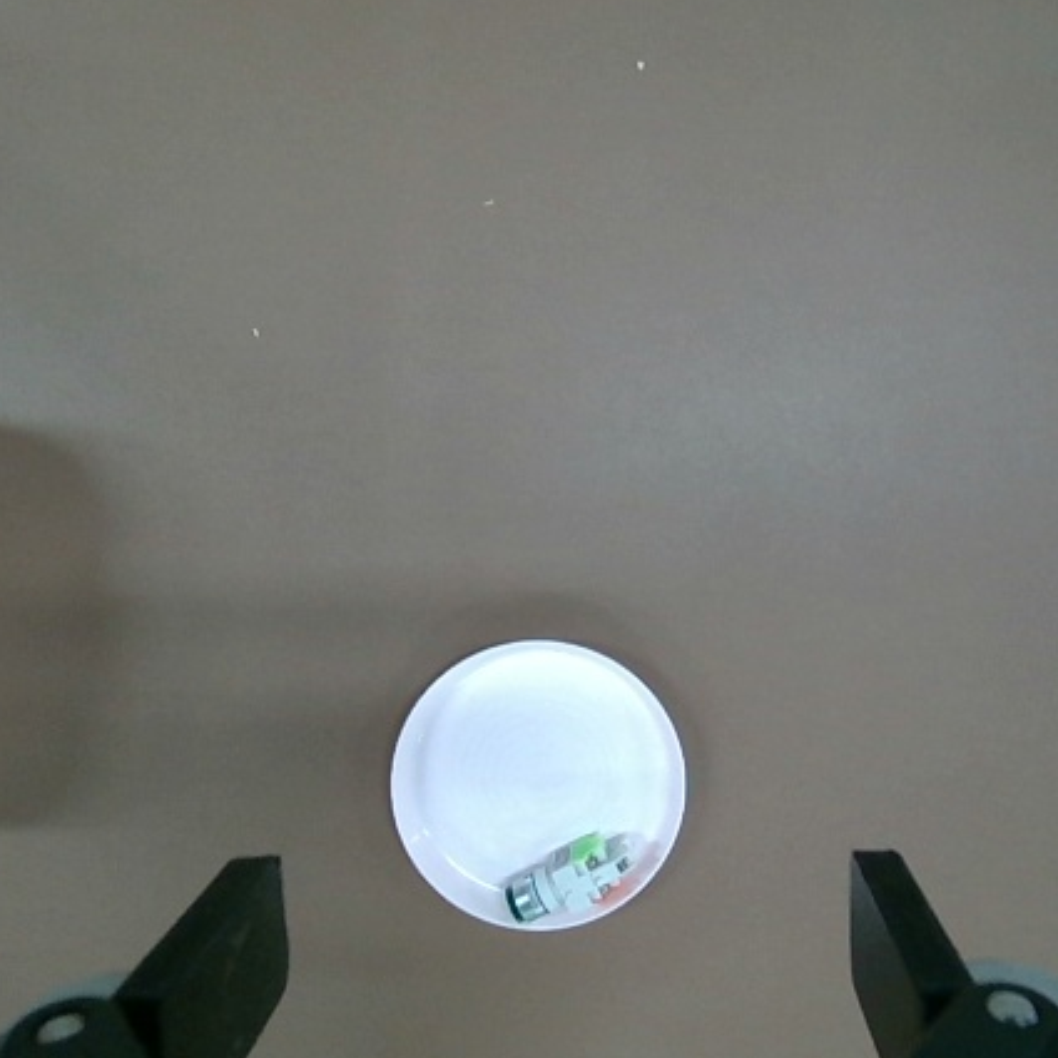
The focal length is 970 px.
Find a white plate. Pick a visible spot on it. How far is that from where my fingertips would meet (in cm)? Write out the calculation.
Where the fingertips would meet: at (566, 872), depth ≈ 16.4 cm
White plate: at (538, 748), depth ≈ 61.6 cm
Ahead = object depth − fingertip depth = 61.6 − 16.4 = 45.2 cm
Right of the fingertips ≈ -4.8 cm
Down from the fingertips ≈ 8.5 cm
Distance = √(ahead² + right² + down²) = √(45.2² + (-4.8)² + 8.5²) = 46.2 cm
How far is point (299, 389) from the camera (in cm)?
60.6
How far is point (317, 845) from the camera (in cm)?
61.8
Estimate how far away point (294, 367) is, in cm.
60.6
